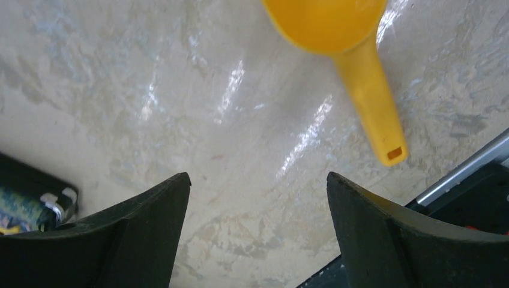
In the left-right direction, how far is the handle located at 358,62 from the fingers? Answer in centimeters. right by 5.7
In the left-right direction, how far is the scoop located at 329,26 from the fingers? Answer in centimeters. right by 3.8
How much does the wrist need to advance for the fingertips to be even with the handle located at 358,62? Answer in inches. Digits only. 2.0
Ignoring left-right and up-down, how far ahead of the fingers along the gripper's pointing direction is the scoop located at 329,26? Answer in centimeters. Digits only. 5.4
